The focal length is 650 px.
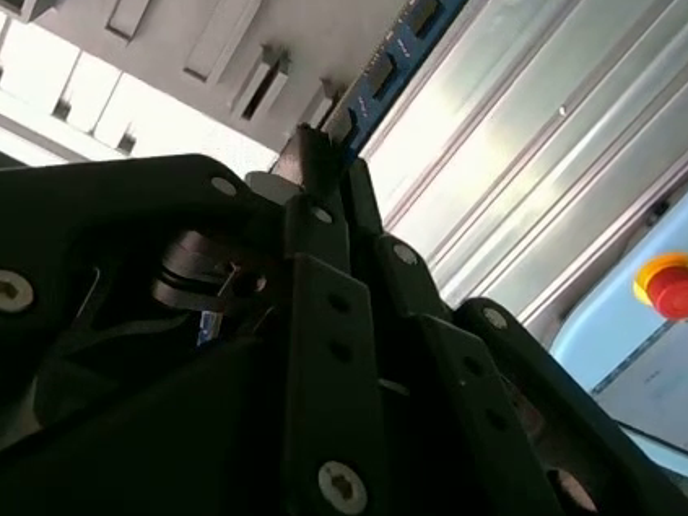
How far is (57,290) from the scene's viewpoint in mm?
76

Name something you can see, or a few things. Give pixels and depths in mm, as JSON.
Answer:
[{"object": "blue-green stick", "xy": [426, 7], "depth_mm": 147}]

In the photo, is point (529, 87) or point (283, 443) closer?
point (283, 443)

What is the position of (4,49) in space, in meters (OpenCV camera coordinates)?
(-0.180, -0.110, 0.319)

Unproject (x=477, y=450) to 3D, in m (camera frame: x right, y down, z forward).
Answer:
(0.016, 0.024, 0.084)

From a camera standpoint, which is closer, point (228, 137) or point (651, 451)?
point (228, 137)

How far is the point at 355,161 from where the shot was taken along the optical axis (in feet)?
0.523

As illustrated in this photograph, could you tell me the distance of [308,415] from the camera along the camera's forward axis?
75 millimetres

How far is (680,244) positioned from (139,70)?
0.309m

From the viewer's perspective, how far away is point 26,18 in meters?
0.269

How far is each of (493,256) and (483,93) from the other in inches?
4.29

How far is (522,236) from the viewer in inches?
16.04

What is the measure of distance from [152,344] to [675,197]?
0.359m

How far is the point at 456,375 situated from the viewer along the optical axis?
0.316ft

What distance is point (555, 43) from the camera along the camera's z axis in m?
0.340

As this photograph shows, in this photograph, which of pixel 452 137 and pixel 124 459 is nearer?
pixel 124 459

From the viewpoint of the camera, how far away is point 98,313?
10.0 cm

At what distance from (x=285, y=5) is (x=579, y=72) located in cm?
16.0
